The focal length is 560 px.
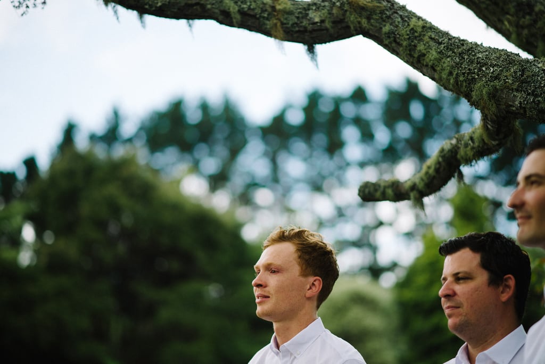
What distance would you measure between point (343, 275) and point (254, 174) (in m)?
11.0

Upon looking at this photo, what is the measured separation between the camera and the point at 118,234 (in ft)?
76.1

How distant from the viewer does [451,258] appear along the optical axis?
9.45ft

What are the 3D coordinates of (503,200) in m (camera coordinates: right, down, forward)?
(11.87, 0.94, 28.64)

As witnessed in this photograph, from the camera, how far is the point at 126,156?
24688mm

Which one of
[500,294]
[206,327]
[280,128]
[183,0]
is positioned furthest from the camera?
[280,128]

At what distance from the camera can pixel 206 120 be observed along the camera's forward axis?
130ft

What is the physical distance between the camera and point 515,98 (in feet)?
8.98

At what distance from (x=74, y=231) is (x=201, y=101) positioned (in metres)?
20.5

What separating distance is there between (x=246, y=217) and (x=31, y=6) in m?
24.7

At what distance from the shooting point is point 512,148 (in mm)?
3625

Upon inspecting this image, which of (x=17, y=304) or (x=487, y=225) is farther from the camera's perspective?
(x=17, y=304)

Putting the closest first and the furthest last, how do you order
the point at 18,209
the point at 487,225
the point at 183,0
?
the point at 183,0, the point at 487,225, the point at 18,209

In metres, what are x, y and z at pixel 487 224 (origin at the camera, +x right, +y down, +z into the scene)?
(5.42, 1.06, 14.05)

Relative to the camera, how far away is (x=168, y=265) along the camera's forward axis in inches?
931

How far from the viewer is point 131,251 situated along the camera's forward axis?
23391mm

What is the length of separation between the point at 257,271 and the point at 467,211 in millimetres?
11105

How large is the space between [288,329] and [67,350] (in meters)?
18.4

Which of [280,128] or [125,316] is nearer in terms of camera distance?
[125,316]

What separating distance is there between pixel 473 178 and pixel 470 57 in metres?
27.8

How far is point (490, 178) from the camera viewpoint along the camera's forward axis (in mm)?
29156

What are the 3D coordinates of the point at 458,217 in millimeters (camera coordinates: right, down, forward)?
(4476, 852, 13430)
